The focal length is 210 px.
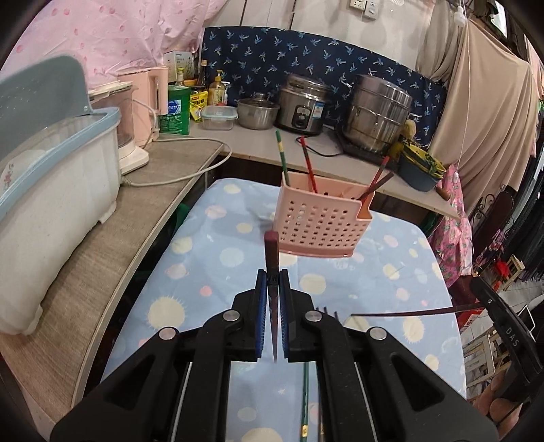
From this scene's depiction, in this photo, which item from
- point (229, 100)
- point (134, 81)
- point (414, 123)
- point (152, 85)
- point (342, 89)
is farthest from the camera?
point (229, 100)

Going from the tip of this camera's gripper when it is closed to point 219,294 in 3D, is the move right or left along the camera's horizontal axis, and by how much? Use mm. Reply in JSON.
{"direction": "left", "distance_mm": 87}

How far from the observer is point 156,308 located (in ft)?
0.909

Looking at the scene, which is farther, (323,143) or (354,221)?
(323,143)

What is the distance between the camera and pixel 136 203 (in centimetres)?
35.0

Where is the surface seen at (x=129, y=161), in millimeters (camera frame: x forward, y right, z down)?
(411, -353, -146)

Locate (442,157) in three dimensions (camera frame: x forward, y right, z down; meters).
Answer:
(0.913, 1.029, -0.382)

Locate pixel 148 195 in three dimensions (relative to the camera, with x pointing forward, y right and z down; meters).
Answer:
(0.374, -0.256, -0.051)

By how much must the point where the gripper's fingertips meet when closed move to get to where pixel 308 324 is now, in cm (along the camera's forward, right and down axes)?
(-5.8, 1.4, 0.5)

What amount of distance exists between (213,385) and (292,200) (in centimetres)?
31.1

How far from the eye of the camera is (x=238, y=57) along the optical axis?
88.2 cm

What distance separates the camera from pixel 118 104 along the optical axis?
343 mm

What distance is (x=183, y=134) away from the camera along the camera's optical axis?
0.663m

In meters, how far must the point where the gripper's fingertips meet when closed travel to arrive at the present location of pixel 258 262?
0.260

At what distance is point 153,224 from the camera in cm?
32.4

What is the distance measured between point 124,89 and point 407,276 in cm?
80.2

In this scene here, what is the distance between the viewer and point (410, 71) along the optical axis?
76.2 centimetres

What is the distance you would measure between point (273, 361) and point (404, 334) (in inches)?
10.12

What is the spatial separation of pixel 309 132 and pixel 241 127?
30.7 centimetres

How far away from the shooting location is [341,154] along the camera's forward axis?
32.28 inches

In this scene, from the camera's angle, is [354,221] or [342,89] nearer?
[354,221]

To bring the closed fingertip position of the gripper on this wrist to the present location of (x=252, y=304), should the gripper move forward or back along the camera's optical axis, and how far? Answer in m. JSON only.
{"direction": "back", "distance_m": 0.044}

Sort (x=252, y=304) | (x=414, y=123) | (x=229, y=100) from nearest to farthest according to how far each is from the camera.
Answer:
1. (x=252, y=304)
2. (x=414, y=123)
3. (x=229, y=100)

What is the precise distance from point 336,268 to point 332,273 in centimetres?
1.8

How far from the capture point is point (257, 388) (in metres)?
0.219

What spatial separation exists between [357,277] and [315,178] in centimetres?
21.8

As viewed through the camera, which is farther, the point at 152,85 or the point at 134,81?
the point at 152,85
